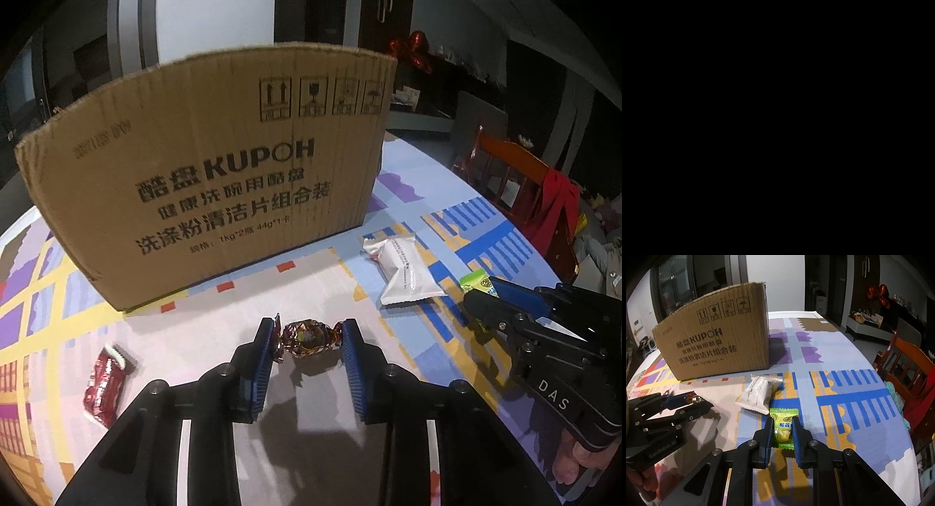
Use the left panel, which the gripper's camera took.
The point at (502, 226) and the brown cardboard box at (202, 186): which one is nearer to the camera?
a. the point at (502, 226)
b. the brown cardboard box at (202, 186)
b

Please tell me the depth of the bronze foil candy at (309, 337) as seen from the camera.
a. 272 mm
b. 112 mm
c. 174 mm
b

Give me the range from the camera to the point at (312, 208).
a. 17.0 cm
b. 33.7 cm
a

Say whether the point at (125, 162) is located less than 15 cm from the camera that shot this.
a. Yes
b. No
a

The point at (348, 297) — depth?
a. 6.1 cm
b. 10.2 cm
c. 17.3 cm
c

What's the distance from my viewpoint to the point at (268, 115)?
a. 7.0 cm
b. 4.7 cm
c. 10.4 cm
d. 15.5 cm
c

